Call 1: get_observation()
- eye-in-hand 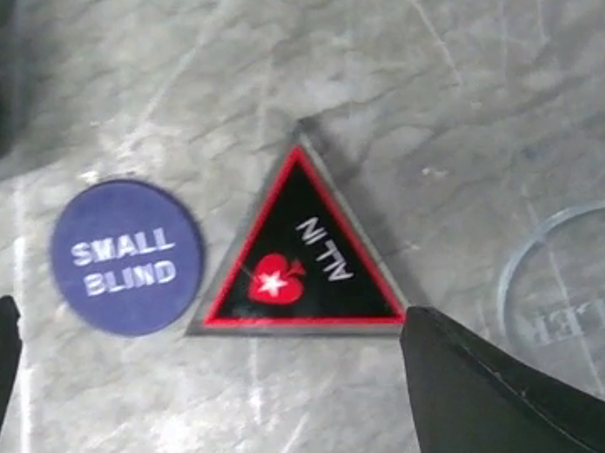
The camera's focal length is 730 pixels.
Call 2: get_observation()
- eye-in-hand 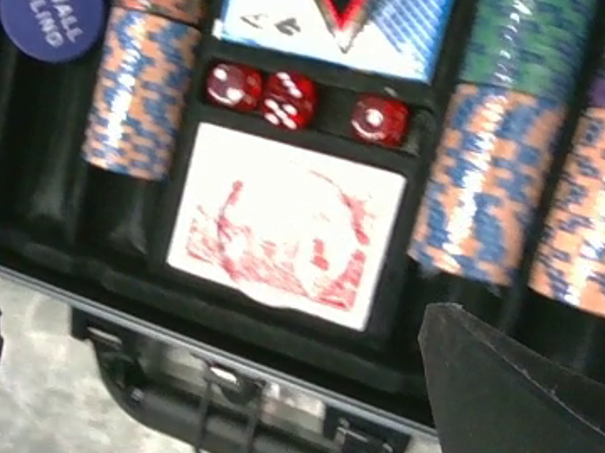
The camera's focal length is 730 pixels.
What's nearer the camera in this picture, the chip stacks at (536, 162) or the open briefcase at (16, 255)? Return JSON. {"estimate": "chip stacks"}
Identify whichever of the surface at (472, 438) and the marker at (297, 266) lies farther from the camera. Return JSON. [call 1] {"estimate": "marker at (297, 266)"}
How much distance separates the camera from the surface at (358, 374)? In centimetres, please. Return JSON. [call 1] {"estimate_cm": 21.9}
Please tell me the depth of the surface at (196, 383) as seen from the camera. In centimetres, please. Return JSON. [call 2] {"estimate_cm": 35.3}
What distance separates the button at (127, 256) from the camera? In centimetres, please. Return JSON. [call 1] {"estimate_cm": 21.7}
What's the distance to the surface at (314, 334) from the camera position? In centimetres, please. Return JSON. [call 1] {"estimate_cm": 21.5}
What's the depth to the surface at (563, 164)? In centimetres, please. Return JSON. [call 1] {"estimate_cm": 20.3}
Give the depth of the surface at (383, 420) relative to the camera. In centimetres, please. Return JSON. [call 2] {"estimate_cm": 27.6}
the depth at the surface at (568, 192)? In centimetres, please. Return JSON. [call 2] {"estimate_cm": 26.5}
